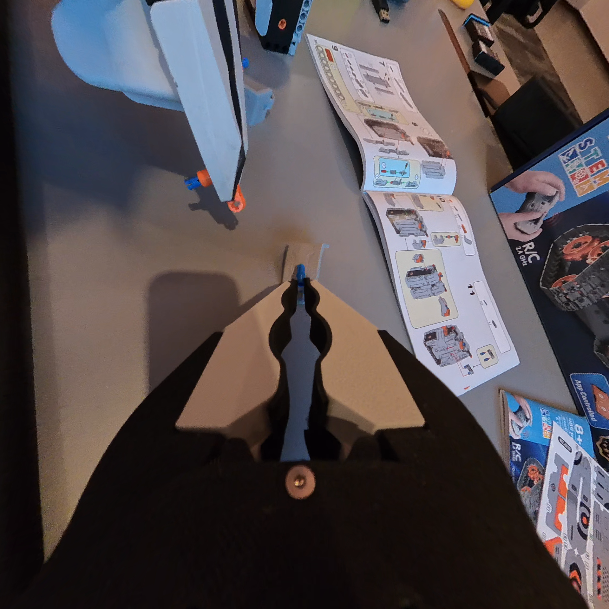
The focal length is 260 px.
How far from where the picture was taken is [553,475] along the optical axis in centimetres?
21.8

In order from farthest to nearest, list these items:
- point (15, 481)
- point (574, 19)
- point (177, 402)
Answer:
point (574, 19)
point (15, 481)
point (177, 402)

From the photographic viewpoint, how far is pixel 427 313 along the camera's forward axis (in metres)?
0.215

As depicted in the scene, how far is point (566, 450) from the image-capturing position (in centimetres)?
23.1

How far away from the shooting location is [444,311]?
225 mm

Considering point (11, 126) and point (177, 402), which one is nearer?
point (177, 402)

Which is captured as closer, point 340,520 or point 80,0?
point 340,520

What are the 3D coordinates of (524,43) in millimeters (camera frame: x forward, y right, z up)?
(3017, 2598, 3077)

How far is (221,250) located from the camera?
16.1cm

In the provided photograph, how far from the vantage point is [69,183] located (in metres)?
0.137

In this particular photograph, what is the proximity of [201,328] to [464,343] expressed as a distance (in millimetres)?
215

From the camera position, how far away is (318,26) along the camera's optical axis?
0.877 ft

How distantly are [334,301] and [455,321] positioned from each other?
165 mm

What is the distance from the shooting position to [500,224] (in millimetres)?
307

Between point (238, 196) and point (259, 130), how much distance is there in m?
0.105

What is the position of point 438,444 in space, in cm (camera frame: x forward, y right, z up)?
(6.0, 3.2, -3.3)

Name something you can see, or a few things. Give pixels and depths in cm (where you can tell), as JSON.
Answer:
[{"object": "blue pin", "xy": [300, 273]}, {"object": "open instruction booklet", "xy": [415, 204], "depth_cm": 23.7}, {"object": "printed box", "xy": [566, 230], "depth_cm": 25.3}]

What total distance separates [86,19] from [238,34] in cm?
6.5
